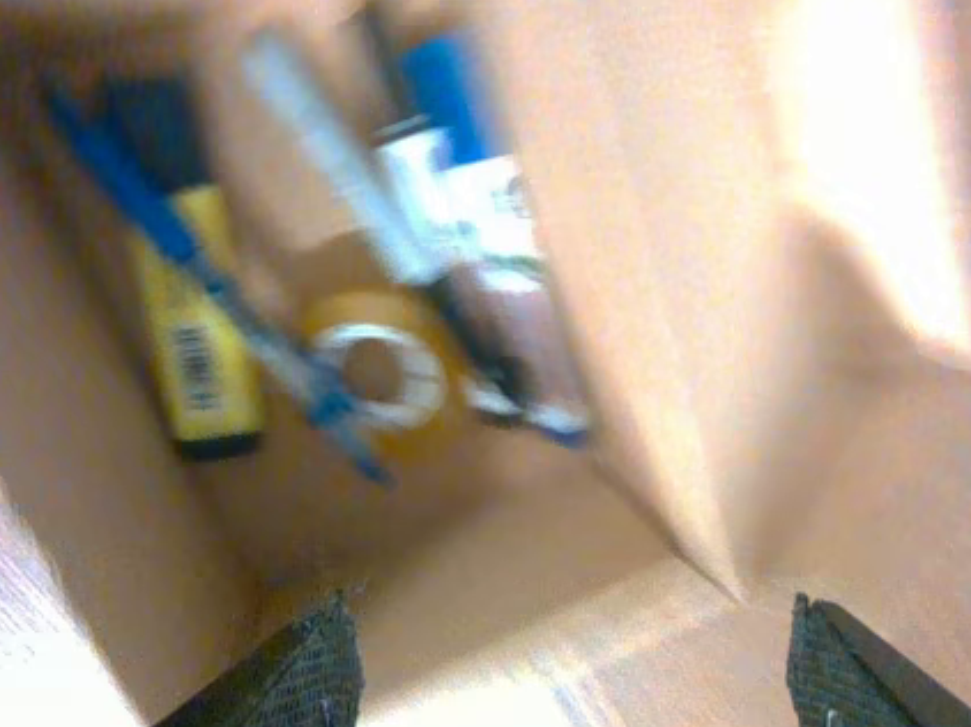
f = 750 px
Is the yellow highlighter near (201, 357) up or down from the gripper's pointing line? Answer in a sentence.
In gripper coordinates, pointing straight at the yellow highlighter near (201, 357) requires the gripper to move down.
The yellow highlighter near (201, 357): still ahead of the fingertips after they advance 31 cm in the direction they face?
no
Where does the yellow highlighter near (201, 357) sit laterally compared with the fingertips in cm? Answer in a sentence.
The TCP must translate sideways to align with the yellow highlighter near (201, 357), by 11.8 cm left.
